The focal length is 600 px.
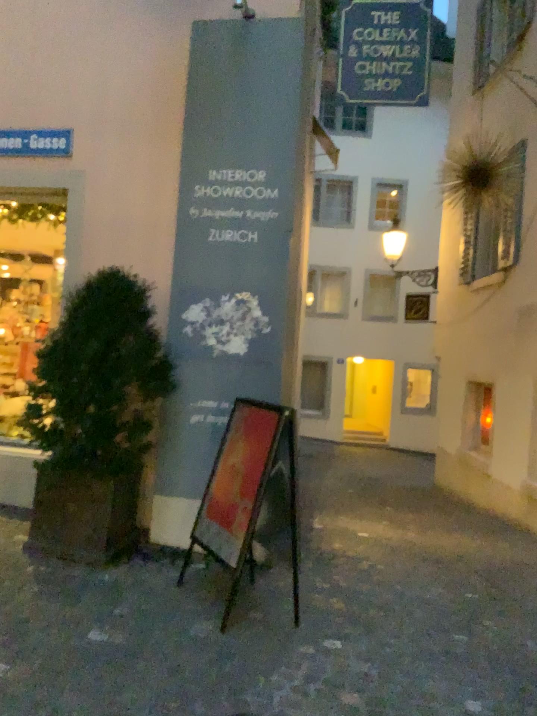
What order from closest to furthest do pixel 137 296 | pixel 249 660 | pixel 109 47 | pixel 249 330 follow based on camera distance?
pixel 249 660
pixel 137 296
pixel 249 330
pixel 109 47

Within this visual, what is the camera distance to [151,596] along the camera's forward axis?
10.4ft

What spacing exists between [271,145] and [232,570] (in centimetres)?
282

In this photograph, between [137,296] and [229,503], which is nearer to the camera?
[229,503]

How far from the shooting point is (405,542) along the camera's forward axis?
4.97 m

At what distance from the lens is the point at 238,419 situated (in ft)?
11.3

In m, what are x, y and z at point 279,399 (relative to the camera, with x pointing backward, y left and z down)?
(-4.09, -0.08, 0.34)

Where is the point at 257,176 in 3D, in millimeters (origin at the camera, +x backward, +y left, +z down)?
(-4211, 71, -1226)

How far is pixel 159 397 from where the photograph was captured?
394 cm

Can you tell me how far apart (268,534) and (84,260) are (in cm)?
243

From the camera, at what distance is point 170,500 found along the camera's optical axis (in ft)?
13.6

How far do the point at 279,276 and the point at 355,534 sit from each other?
2298mm

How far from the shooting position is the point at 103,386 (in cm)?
354

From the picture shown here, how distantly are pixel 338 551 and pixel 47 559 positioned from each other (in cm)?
214

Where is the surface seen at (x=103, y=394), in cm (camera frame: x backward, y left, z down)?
(-352, 97, 26)

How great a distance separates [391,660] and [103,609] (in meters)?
1.38

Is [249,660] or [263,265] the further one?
[263,265]

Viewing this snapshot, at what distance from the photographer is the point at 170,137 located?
14.5ft

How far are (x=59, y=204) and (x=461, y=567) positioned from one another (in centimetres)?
412

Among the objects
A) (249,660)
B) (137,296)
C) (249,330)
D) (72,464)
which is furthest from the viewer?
(249,330)

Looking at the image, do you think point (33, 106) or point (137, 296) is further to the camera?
point (33, 106)

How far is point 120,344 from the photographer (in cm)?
369

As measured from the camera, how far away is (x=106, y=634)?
107 inches
